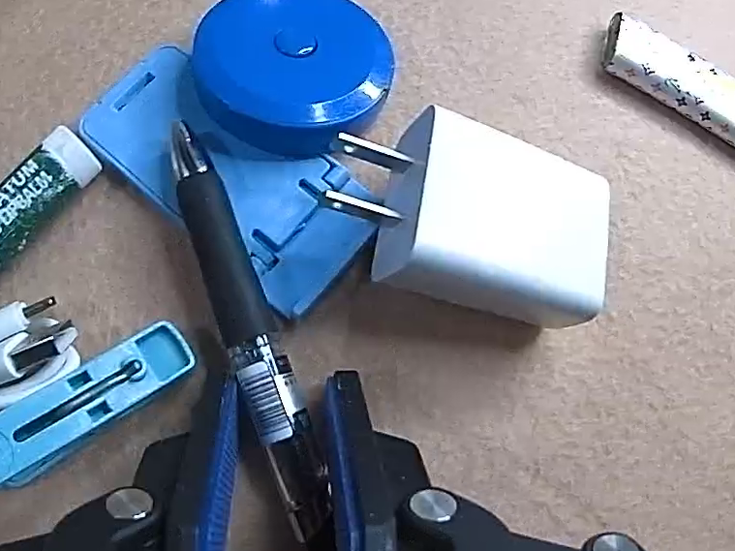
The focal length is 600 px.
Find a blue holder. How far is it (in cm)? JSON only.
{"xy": [301, 243], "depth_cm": 13.6}
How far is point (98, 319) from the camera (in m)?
0.134
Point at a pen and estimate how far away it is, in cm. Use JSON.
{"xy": [247, 326], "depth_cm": 12.1}
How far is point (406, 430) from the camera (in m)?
0.124
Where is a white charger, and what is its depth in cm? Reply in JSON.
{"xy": [489, 222], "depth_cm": 10.9}
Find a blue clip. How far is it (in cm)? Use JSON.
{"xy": [37, 432], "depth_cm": 10.7}
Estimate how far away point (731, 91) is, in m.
0.139
